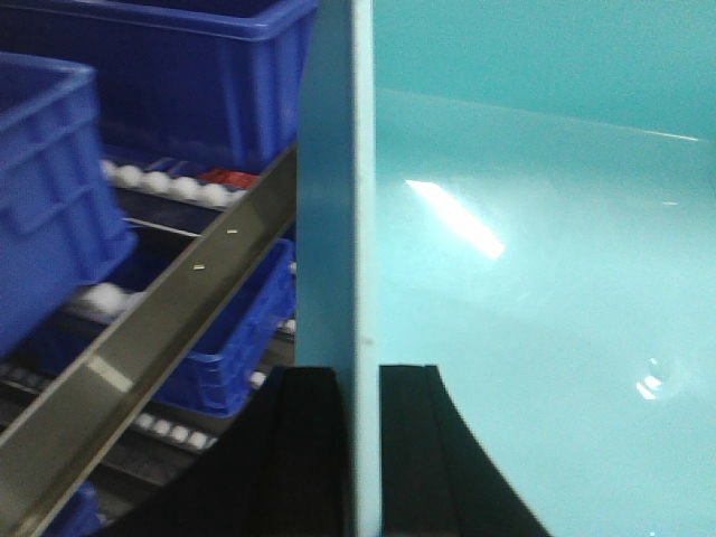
Operator: Nearer to camera: the spot at pixel (625, 465), or the spot at pixel (583, 310)?
[a] the spot at pixel (625, 465) [b] the spot at pixel (583, 310)
Robot: [a] the spot at pixel (625, 465)
Operator: please estimate depth for the spot at pixel (62, 119)
[a] 157 mm [b] 664 mm [c] 411 mm [d] 254 mm
Robot: [c] 411 mm
Operator: how far away is the spot at pixel (444, 514) from the spot at pixel (116, 261)
[a] 808 mm [b] 513 mm [c] 326 mm [d] 207 mm
Robot: [b] 513 mm
Operator: Estimate, in the real 3D scene, the distance from the spot at pixel (62, 119) to the spot at pixel (544, 207).
[a] 351 mm [b] 652 mm
Robot: [a] 351 mm
